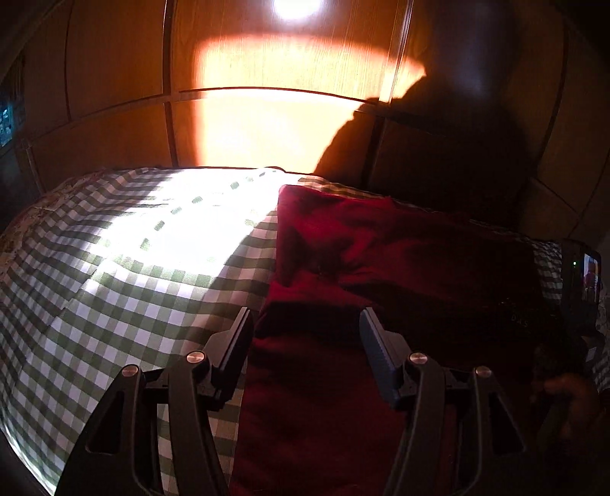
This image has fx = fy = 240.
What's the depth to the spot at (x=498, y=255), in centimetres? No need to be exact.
That's 23 centimetres.
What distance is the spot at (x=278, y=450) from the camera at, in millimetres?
Around 113 millimetres.
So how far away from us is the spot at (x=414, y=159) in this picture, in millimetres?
It's 361 millimetres away.
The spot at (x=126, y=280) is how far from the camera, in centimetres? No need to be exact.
Estimated at 19 centimetres.
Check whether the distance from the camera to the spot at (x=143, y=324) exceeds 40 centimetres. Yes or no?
no
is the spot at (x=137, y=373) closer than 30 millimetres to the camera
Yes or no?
no
